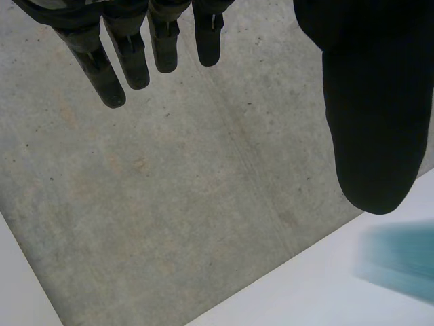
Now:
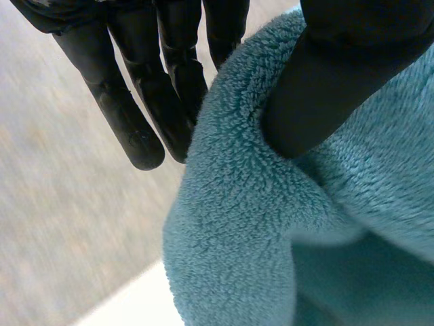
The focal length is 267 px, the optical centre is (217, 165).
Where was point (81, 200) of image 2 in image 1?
[173, 226]
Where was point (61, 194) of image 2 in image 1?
[157, 219]
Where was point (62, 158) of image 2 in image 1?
[161, 186]
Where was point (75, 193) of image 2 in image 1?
[169, 219]
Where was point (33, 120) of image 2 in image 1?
[140, 150]
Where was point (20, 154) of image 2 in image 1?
[127, 180]
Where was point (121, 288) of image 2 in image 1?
[200, 314]
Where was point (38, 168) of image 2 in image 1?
[140, 194]
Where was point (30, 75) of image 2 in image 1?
[141, 109]
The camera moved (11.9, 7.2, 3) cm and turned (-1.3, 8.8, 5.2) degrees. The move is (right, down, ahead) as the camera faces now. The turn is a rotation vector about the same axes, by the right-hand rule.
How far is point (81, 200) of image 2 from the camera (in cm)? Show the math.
Match in image 1: (173, 226)
Lens distortion: small
With the camera's turn undone = (173, 226) rotated by (1.3, -8.8, -5.2) degrees = (136, 228)
Shift in x = 136 − 81 = 55 px
Pixels from centre = 136 − 217 = -81 px
Depth = (focal length × move right − pixels from centre × move ahead) / shift = (267 × 11.9 − (-81) × 3) / 55 = (3177.3 − (-243)) / 55 = 3420.3 / 55 = 62.2 cm
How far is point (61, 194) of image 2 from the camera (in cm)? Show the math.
Match in image 1: (157, 219)
Lens distortion: small
With the camera's turn undone = (157, 219) rotated by (1.3, -8.8, -5.2) degrees = (118, 222)
Shift in x = 118 − 61 = 57 px
Pixels from centre = 118 − 217 = -99 px
Depth = (focal length × move right − pixels from centre × move ahead) / shift = (267 × 11.9 − (-99) × 3) / 57 = (3177.3 − (-297)) / 57 = 3474.3 / 57 = 61.0 cm
